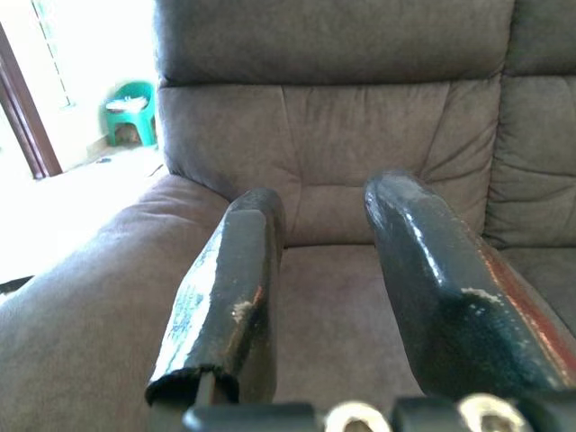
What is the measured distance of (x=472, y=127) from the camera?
0.672 m

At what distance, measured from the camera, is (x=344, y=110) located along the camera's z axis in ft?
2.204

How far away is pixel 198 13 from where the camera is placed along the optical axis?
0.647 meters

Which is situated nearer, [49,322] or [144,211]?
[49,322]

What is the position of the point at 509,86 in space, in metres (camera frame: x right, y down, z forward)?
(0.412, -0.224, 0.669)

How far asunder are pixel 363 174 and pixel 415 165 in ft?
0.329

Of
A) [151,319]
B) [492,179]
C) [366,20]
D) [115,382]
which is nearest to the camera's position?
[115,382]

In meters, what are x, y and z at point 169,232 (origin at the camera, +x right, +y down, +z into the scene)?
(-0.188, 0.040, 0.568)

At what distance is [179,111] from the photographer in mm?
701

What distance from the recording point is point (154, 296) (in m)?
0.448

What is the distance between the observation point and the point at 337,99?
0.674 meters

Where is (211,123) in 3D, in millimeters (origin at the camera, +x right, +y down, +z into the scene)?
(-145, -159, 685)

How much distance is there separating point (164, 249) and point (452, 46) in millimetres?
591

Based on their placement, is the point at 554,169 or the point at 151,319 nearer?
the point at 151,319

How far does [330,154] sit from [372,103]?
12.1 cm

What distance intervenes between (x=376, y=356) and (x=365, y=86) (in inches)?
18.49

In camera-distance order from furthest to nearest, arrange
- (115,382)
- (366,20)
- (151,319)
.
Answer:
(366,20)
(151,319)
(115,382)

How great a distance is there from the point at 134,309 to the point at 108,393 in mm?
101

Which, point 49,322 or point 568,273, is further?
point 568,273

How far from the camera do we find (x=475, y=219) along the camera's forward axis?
2.312 ft

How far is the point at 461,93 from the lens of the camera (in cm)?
67.0

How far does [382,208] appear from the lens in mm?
82

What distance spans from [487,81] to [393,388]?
0.568 m
